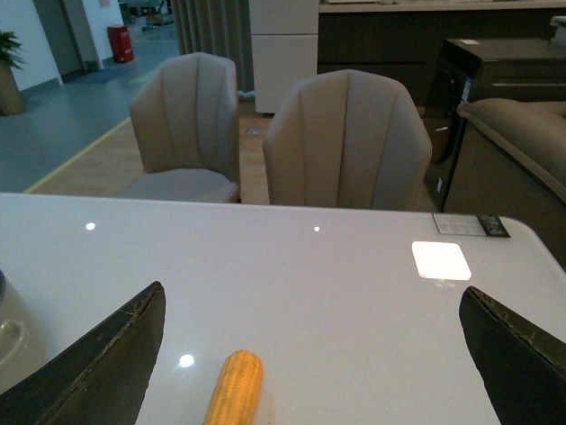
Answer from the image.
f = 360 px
### Taking 0.26 metres as the threshold, is point [318, 298] beyond it from the camera?
(A) No
(B) Yes
B

### Depth-wise, which is further back, point [510, 236] or point [335, 277]?
(A) point [510, 236]
(B) point [335, 277]
A

### Pick the farther one: point [50, 380] or point [21, 357].
(A) point [50, 380]
(B) point [21, 357]
B

